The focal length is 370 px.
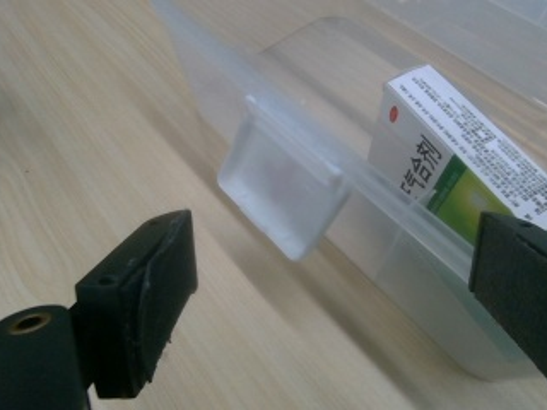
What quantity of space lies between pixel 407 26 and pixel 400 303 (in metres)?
0.26

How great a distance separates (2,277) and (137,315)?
238 millimetres

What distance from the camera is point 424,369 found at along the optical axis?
204 millimetres

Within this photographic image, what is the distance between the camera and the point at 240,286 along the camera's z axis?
0.774 ft

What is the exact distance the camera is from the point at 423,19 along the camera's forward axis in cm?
34.0

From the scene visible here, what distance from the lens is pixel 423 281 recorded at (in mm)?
175

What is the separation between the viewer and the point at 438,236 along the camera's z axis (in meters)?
0.14

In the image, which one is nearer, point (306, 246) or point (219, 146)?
point (306, 246)

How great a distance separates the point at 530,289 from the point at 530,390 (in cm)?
17.1

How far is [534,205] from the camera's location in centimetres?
13.9

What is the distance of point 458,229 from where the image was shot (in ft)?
0.57

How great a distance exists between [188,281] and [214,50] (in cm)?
14.6

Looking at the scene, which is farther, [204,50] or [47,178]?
[47,178]

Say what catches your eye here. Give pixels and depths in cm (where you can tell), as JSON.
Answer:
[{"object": "clear latch", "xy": [282, 193]}, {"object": "box", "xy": [465, 161], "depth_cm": 15.2}]

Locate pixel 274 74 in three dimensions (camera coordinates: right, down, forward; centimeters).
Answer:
(0.1, -11.2, 31.9)

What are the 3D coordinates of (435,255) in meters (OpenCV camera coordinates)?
(0.067, 0.021, 0.150)

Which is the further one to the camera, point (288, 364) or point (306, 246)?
point (288, 364)

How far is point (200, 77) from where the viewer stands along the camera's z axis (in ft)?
0.83
